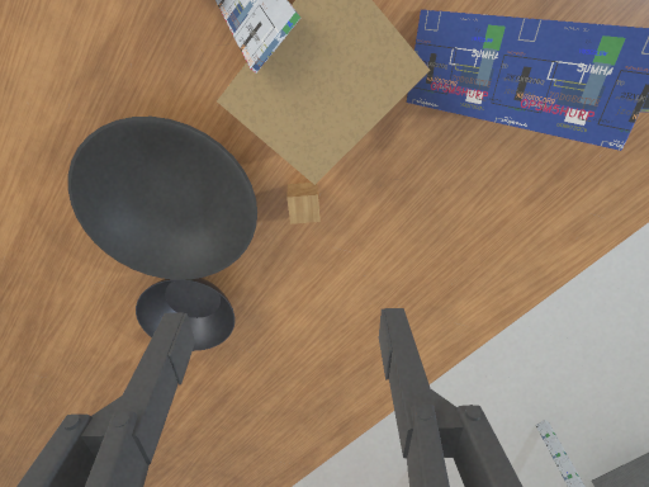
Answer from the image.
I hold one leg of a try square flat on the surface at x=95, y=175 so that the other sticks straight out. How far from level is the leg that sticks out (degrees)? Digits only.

39

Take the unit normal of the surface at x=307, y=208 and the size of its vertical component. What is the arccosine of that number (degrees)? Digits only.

0

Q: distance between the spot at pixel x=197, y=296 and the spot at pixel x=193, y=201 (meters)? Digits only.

0.140

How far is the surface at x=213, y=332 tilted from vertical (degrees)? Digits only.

32

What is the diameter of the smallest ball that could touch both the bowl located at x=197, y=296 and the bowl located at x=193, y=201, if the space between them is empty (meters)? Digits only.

0.010

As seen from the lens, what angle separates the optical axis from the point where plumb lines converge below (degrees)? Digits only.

33

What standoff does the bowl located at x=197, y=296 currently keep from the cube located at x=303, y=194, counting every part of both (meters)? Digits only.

0.125

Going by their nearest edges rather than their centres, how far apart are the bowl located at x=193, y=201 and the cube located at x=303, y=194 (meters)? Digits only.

0.034

